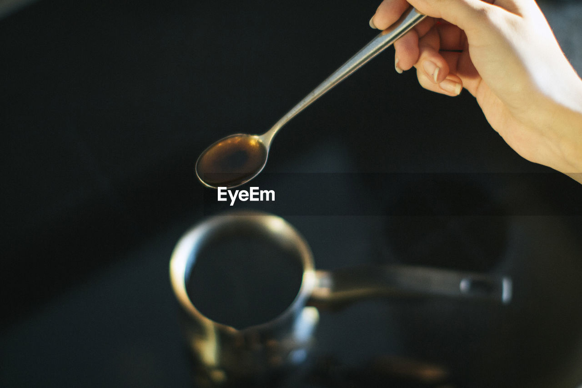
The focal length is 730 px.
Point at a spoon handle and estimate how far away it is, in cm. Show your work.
Pixel: (353, 64)
Edge pixels: (263, 136), (418, 12)
Apparent span = √((418 - 263)² + (136 - 12)²) = 198 px
Actual span ≈ 10.6 cm
Depth = focal length · actual span / apparent span = 730 · 10.6 / 198 = 39.1 cm
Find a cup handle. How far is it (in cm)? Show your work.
Pixel: (407, 284)
Edge pixels: (316, 284), (510, 285)
Apparent span = √((510 - 316)² + (285 - 284)²) = 194 px
Actual span ≈ 9.9 cm
Depth = focal length · actual span / apparent span = 730 · 9.9 / 194 = 37.3 cm
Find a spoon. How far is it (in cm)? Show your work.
Pixel: (255, 147)
Edge pixels: (203, 182), (422, 14)
Apparent span = √((422 - 203)² + (182 - 14)²) = 276 px
Actual span ≈ 15.7 cm
Depth = focal length · actual span / apparent span = 730 · 15.7 / 276 = 41.5 cm
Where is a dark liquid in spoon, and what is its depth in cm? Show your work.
Pixel: (232, 161)
Edge pixels: (198, 174), (265, 147)
Apparent span = √((265 - 198)² + (174 - 147)²) = 72 px
Actual span ≈ 4.2 cm
Depth = focal length · actual span / apparent span = 730 · 4.2 / 72 = 42.6 cm
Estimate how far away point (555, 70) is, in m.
0.387
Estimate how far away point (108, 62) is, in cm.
50.0
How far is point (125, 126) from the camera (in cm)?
47.3
